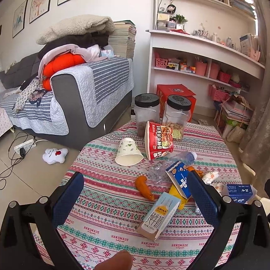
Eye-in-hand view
Measured from the camera, the point at (101, 88) is 64.9 cm away.
Measured from the camera, the orange peel at (143, 188) is 32.0 cm away.
Measured from the camera, the red noodle bowl at (160, 140) is 40.0 cm away.
